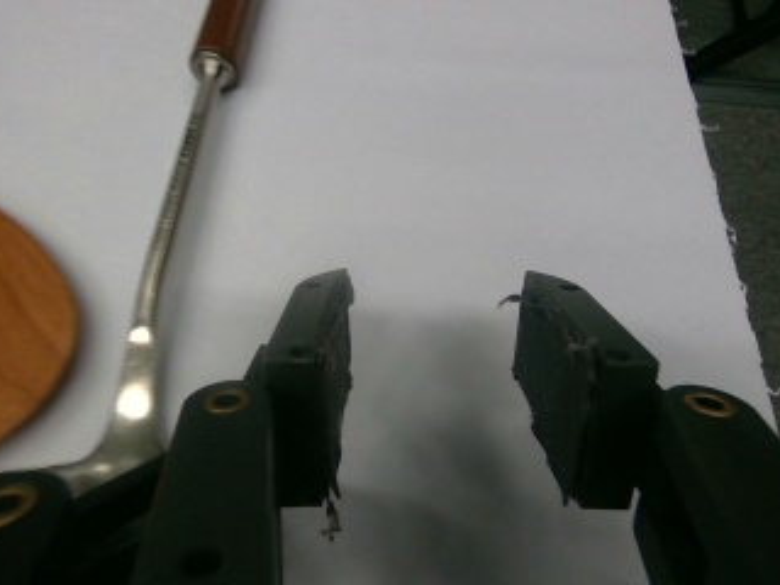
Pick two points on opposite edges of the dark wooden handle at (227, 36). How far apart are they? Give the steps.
Actual size ~ 1.6 cm
Endpoints: (203, 28), (247, 43)
Size in the image = sqrt((247 - 203)**2 + (43 - 28)**2) = 46 px
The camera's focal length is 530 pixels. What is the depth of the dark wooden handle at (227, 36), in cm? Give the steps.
Distance from the camera = focal length * actual size / size in the image = 530 * 1.6 / 46 = 18.4 cm
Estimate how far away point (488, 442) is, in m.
0.129
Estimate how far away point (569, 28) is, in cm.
20.8
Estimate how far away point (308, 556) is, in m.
0.116
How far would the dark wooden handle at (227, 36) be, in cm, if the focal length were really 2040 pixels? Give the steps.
Distance from the camera = focal length * actual size / size in the image = 2040 * 1.6 / 46 = 71.0 cm
